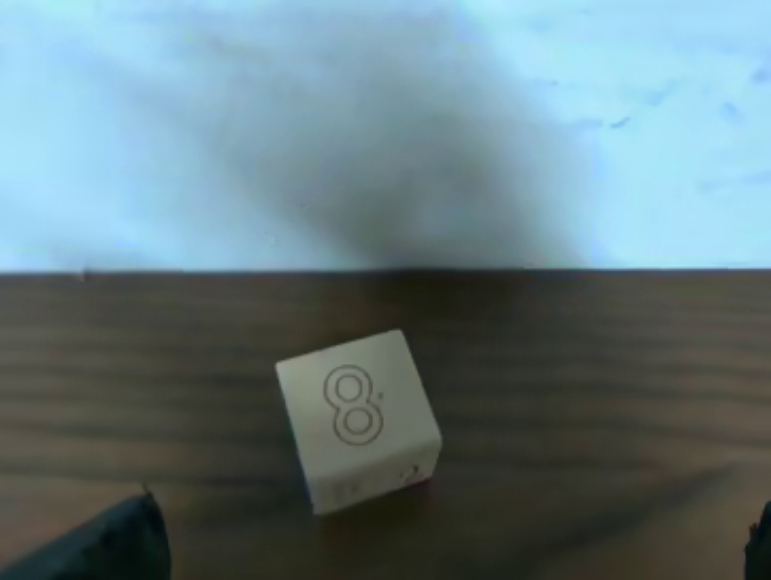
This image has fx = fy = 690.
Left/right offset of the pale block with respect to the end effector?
left: 20 mm
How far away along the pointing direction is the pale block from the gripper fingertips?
51 mm
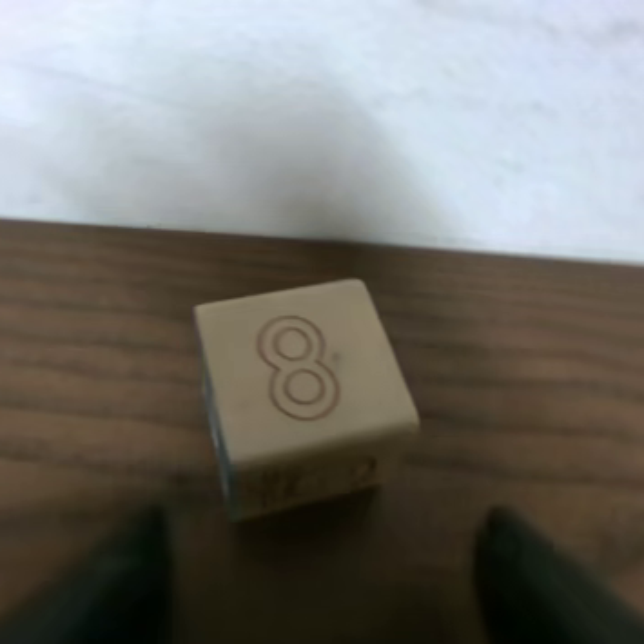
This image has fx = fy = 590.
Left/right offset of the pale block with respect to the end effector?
left: 2 mm
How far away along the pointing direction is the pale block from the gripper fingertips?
7 mm
